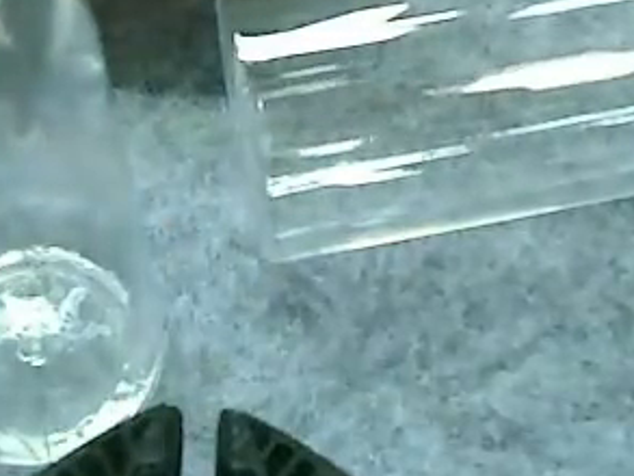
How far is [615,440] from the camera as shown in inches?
6.06

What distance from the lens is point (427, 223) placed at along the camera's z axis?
0.17 meters

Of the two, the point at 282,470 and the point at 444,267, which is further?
the point at 444,267

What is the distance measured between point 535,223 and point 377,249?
0.03 metres

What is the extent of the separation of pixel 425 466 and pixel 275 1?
87 millimetres

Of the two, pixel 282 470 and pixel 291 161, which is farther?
pixel 291 161

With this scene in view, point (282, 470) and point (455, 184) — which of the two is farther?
point (455, 184)

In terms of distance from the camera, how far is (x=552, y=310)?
0.527 feet

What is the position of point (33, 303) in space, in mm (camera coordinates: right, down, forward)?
(-45, 10, 152)

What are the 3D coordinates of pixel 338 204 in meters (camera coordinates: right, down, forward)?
(0.004, -0.006, 0.166)

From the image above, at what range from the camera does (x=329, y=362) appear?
0.517ft

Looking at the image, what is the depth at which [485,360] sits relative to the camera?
15.8 centimetres

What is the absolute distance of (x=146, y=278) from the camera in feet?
0.53

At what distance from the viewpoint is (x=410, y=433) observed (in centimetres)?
15.4

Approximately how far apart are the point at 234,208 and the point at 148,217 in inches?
0.59

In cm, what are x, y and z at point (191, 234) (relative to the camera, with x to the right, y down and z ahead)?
(-2.1, -0.1, 16.4)

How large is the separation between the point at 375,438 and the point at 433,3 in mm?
79

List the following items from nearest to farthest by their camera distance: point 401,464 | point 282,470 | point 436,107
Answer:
1. point 282,470
2. point 401,464
3. point 436,107

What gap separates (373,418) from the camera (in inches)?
6.09

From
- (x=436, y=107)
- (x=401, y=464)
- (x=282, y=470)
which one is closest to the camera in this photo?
(x=282, y=470)

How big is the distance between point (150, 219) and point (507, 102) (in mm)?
65

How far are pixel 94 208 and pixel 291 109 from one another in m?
0.04

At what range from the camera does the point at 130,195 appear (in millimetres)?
166
